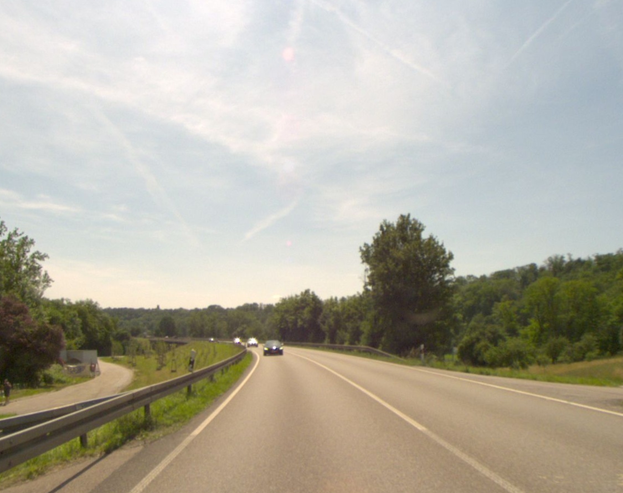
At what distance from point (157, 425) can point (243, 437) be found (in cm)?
174

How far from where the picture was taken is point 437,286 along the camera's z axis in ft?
124

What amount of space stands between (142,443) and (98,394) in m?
35.4

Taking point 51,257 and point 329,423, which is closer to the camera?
point 329,423

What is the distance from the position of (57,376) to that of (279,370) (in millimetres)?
38914

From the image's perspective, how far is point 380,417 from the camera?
379 inches

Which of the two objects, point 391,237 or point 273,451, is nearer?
point 273,451

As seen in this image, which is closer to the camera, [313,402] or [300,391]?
[313,402]

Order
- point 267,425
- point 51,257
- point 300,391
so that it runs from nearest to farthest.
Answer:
point 267,425, point 300,391, point 51,257

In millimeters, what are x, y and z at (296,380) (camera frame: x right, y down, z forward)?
(-525, 5149, 18931)

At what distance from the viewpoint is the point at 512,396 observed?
12.6m

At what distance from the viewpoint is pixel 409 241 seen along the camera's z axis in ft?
122

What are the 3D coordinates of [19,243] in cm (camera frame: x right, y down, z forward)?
(-3892, -24, 6745)

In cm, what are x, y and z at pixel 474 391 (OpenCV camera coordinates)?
(467, 409, 1393)

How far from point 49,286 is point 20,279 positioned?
5.38 metres

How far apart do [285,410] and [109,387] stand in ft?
128

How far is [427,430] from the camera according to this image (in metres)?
8.36

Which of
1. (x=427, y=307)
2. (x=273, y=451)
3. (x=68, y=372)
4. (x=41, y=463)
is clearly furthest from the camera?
(x=68, y=372)

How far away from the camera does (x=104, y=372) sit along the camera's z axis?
6871 cm

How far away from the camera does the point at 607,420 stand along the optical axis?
901 centimetres

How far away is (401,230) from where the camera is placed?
39.4 meters

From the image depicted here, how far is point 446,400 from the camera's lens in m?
12.1

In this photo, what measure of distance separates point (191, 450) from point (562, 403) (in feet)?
28.1
